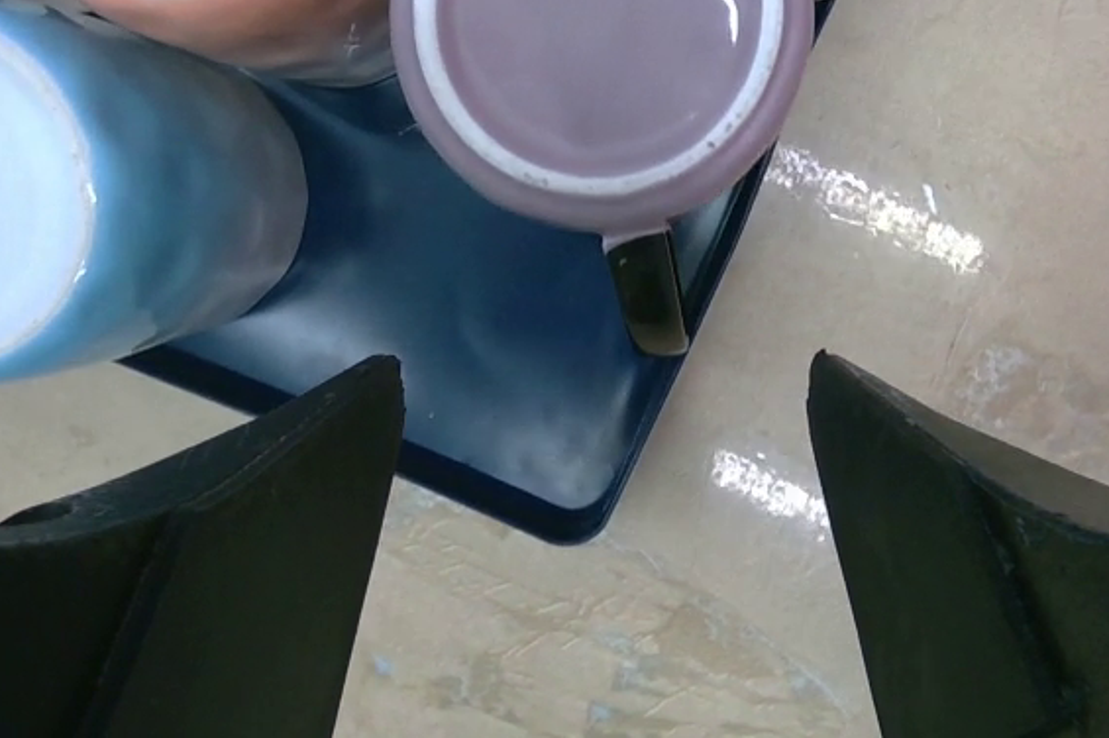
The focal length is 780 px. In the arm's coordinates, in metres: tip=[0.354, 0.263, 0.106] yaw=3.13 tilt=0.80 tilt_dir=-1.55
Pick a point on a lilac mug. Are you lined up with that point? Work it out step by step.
Lilac mug: at (601, 6)
Spot straight below the gripper: (616, 314)
Offset right in the image: about 0.000 m
Offset up in the image: about 0.069 m
Image right, in the arm's axes = (cos(yaw), sin(yaw)) = (cos(3.13), sin(3.13)) = (-1.000, 0.012)
Image up, in the arm's axes = (-sin(yaw), cos(yaw)) = (-0.012, -1.000)
Move = offset right * image right + offset up * image up = 0.000 * (-1.000, 0.012) + 0.069 * (-0.012, -1.000) = (-0.001, -0.069) m
Goal = tip + move = (0.354, 0.263) + (-0.001, -0.069) = (0.353, 0.194) m
Distance to move = sqrt((-0.001)^2 + (-0.069)^2) = 0.069 m
Lined up (within 0.02 m)? 0.069 >= 0.02, so no
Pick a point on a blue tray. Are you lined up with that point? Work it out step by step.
Blue tray: at (536, 403)
Spot straight below the gripper: (616, 314)
Offset right in the image: about -0.025 m
Offset up in the image: about -0.029 m
Image right, in the arm's axes = (cos(yaw), sin(yaw)) = (cos(3.13), sin(3.13)) = (-1.000, 0.012)
Image up, in the arm's axes = (-sin(yaw), cos(yaw)) = (-0.012, -1.000)
Move = offset right * image right + offset up * image up = -0.025 * (-1.000, 0.012) + (-0.029) * (-0.012, -1.000) = (0.025, 0.029) m
Goal = tip + move = (0.354, 0.263) + (0.025, 0.029) = (0.379, 0.292) m
Distance to move = sqrt(0.025^2 + 0.029^2) = 0.038 m
Lined up (within 0.02 m)? 0.038 >= 0.02, so no
